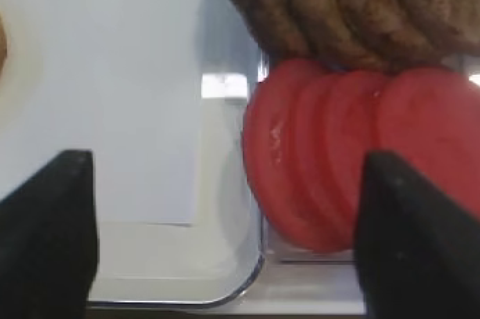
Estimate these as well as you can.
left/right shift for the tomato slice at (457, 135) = Right: 10.0 centimeters.
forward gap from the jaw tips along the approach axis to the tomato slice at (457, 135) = 15.5 centimeters.
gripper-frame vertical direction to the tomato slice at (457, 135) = Down.
